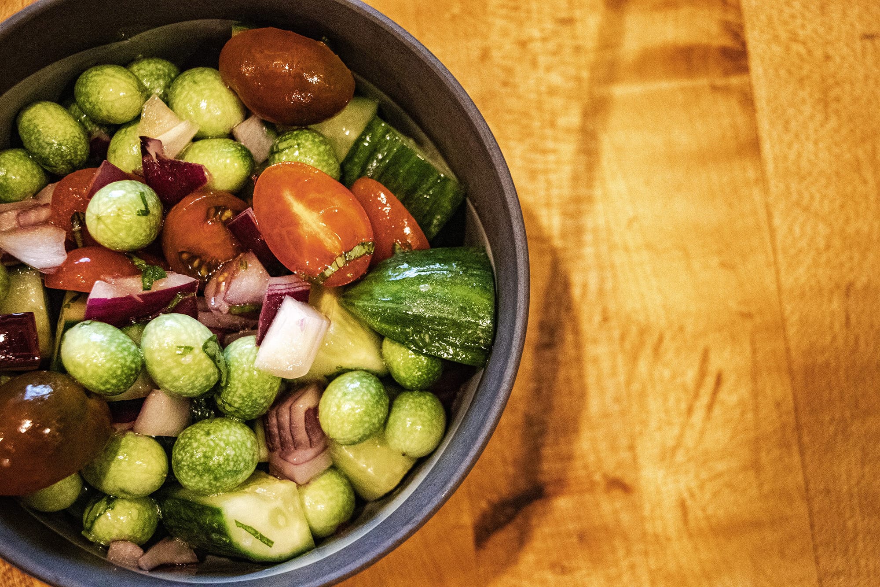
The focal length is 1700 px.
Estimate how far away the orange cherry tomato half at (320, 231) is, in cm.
40.4
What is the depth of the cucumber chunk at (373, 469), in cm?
40.8
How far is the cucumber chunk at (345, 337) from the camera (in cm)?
41.0
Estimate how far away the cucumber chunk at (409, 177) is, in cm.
41.6
